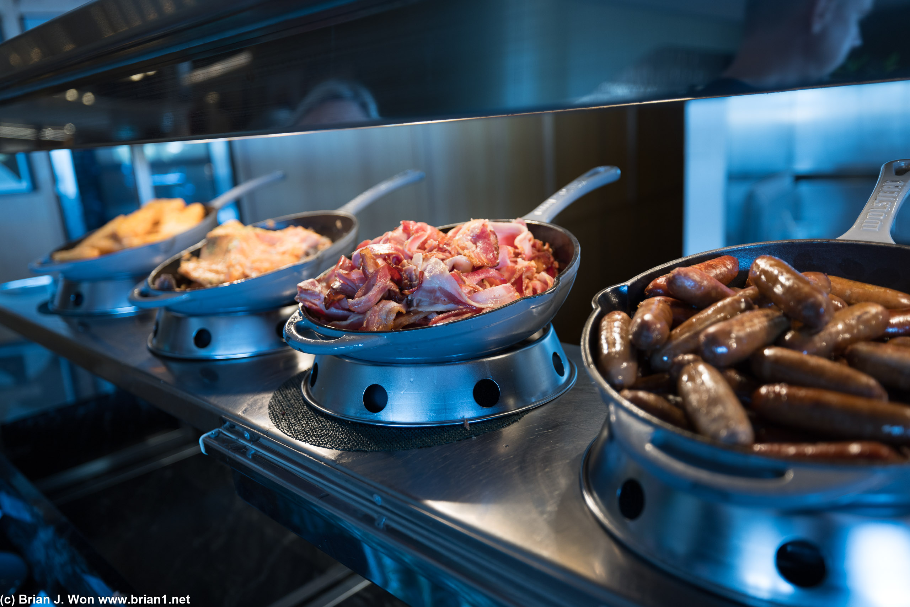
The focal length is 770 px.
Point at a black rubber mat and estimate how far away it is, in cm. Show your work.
Position in the image: (361, 432)
Opposite edges: (268, 416), (523, 416)
Size in pixels = 523 - 268 = 255 px
Actual size ~ 24.2 cm
Depth = focal length * actual size / size in pixels = 770 * 24.2 / 255 = 73.1 cm
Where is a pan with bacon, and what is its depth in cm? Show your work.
Position in the image: (443, 286)
Opposite edges: (285, 336), (618, 177)
Size in pixels = sqrt((618 - 285)**2 + (336 - 177)**2) = 369 px
Actual size ~ 36.0 cm
Depth = focal length * actual size / size in pixels = 770 * 36.0 / 369 = 75.1 cm
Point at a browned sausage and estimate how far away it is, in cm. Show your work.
Position in the image: (828, 450)
Opposite edges: (751, 448), (903, 458)
Size in pixels = sqrt((903 - 751)**2 + (458 - 448)**2) = 152 px
Actual size ~ 9.0 cm
Depth = focal length * actual size / size in pixels = 770 * 9.0 / 152 = 45.6 cm
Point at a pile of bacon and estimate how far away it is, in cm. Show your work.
Position in the image: (429, 276)
Opposite edges: (296, 299), (551, 254)
Size in pixels = sqrt((551 - 296)**2 + (299 - 254)**2) = 259 px
Actual size ~ 25.8 cm
Depth = focal length * actual size / size in pixels = 770 * 25.8 / 259 = 76.7 cm
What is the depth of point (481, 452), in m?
0.682
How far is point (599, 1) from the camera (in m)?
0.430
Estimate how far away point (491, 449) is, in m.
0.685
